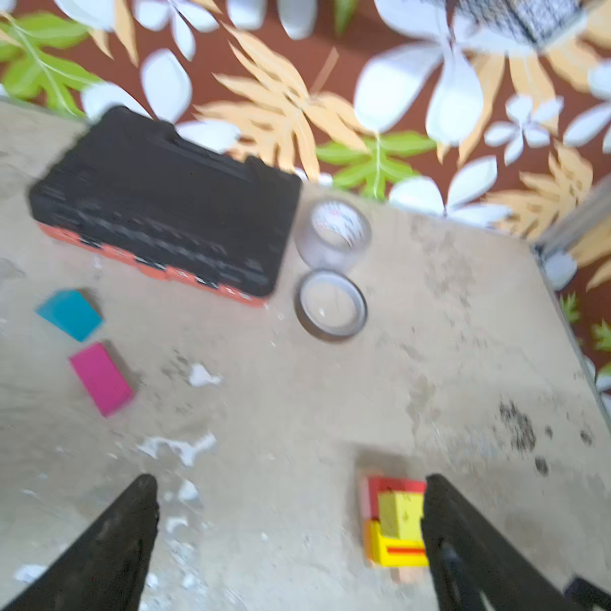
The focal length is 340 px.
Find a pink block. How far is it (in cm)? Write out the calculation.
Pixel: (94, 365)
Opposite edges: (85, 349), (120, 407)
Size in the image = sqrt((120 - 85)**2 + (407 - 349)**2) = 68 px
Actual size ~ 6.2 cm
Depth = focal length * actual size / size in the image = 340 * 6.2 / 68 = 31.0 cm
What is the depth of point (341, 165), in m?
0.57
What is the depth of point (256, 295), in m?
0.38
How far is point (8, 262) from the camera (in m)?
0.35
